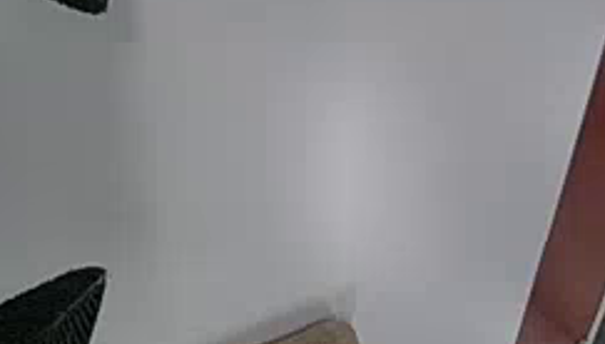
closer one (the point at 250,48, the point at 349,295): the point at 250,48
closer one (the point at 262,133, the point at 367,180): the point at 262,133
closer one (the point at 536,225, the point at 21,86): the point at 21,86
